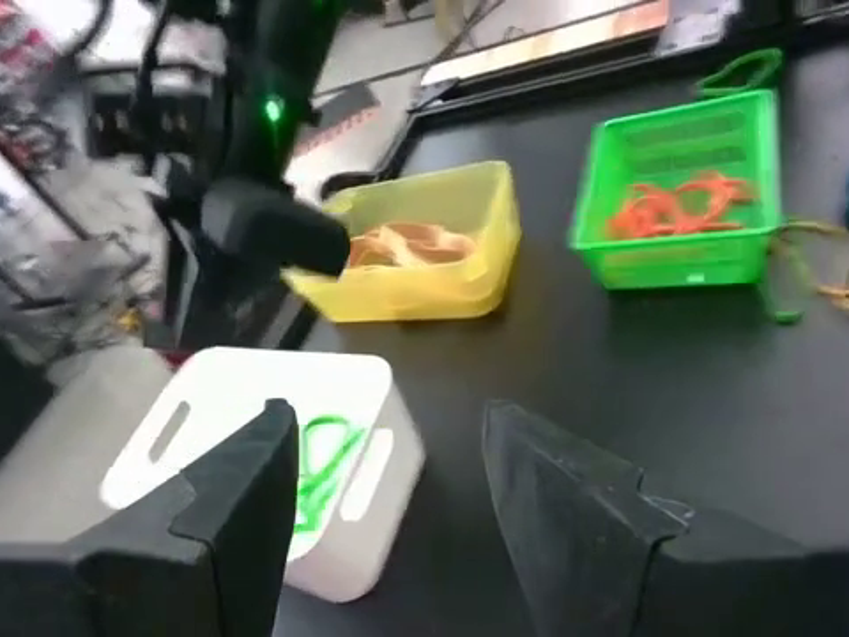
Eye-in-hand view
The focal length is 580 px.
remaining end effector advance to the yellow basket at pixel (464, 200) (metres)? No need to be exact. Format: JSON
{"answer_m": 0.43}
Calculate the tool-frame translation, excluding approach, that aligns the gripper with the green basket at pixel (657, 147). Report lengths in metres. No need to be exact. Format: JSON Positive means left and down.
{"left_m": -0.24, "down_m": -0.03}
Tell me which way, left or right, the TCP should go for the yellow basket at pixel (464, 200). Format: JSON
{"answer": "right"}
